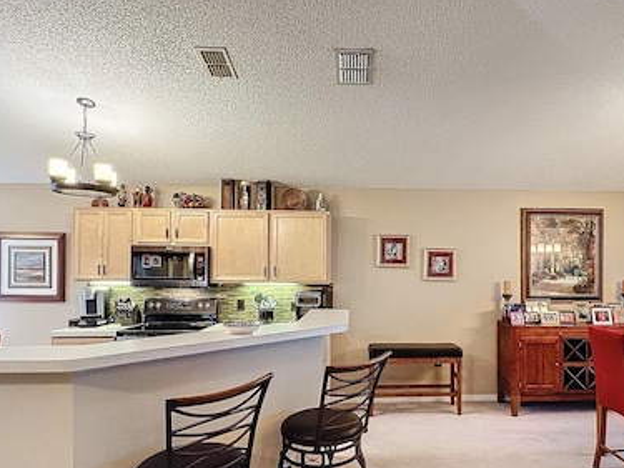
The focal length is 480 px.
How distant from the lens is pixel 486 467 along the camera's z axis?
3287mm

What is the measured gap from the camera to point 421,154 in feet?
15.5

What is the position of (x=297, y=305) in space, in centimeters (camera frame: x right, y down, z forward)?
(-12, 78, 517)

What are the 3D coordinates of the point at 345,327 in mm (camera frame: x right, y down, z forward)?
(224, 585, 2930)

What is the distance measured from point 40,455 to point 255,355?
0.95 meters

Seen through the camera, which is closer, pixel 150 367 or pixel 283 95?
pixel 150 367

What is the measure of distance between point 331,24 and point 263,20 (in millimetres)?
416

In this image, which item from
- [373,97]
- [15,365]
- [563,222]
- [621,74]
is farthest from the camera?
[563,222]

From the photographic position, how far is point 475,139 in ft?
14.4

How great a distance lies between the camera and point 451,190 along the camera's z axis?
5453 mm

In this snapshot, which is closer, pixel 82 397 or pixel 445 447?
pixel 82 397

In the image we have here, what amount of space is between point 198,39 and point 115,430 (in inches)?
96.3

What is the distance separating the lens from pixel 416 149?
15.2 feet

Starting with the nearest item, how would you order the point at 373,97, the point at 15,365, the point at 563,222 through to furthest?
the point at 15,365
the point at 373,97
the point at 563,222

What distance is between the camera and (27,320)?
5861mm

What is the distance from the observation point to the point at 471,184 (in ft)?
17.4

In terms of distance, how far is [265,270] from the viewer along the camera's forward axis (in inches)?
204

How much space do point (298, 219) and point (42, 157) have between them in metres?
2.63

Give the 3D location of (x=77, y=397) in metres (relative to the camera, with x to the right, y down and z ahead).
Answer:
(-0.87, 0.63, 1.93)

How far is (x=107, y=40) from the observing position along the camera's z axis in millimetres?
3461

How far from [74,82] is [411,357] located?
147 inches

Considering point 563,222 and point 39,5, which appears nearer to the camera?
point 39,5

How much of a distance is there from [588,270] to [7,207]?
6661mm
